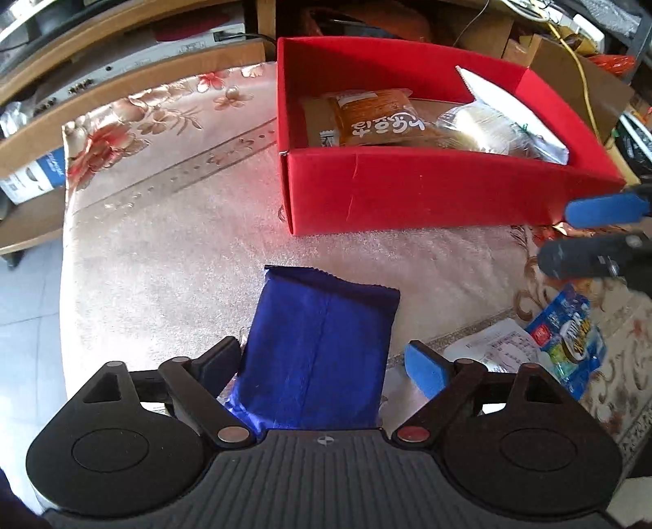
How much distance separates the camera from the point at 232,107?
0.26 meters

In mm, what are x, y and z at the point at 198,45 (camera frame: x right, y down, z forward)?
(-144, -260, 250)

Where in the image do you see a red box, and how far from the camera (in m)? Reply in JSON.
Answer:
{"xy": [408, 191], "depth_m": 0.160}

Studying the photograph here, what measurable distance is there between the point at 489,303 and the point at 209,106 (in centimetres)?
30.8

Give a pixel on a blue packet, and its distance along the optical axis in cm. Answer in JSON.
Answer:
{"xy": [318, 350], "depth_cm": 14.0}

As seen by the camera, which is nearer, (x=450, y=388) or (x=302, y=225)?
(x=450, y=388)

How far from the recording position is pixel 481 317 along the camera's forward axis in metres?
0.17

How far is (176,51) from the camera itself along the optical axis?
24.7 centimetres

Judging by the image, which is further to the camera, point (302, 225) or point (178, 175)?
point (178, 175)

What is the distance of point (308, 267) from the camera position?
0.541 ft

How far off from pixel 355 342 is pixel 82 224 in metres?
0.23

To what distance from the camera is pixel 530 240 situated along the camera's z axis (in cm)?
20.3

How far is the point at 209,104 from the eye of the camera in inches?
10.39

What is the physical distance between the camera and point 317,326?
145 mm

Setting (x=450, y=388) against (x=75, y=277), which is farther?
(x=75, y=277)

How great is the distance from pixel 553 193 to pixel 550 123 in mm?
143

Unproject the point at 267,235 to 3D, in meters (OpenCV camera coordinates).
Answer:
(-0.037, -0.024, 0.189)

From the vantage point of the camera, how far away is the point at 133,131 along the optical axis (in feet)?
0.80

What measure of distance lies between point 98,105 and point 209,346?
0.31m

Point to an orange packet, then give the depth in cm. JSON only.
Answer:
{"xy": [379, 118], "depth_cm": 19.9}
